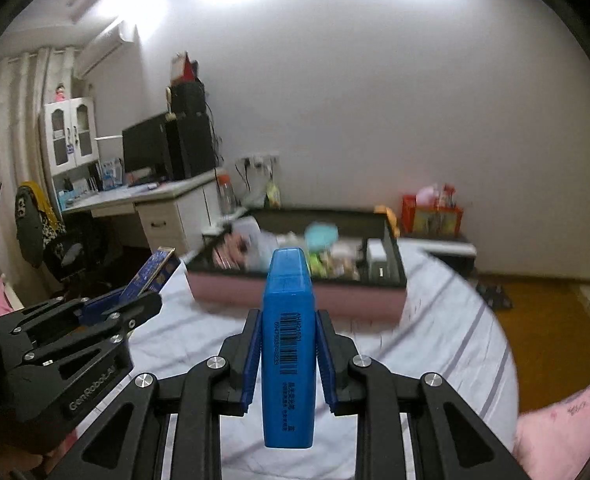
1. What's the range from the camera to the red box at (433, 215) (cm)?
109.6 cm
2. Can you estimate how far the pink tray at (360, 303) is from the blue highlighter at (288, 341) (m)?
0.178 m
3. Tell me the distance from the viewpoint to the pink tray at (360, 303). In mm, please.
254 mm
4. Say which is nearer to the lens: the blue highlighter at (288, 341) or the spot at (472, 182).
the blue highlighter at (288, 341)
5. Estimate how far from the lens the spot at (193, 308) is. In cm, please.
29.4 cm
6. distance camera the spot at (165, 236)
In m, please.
1.130 m
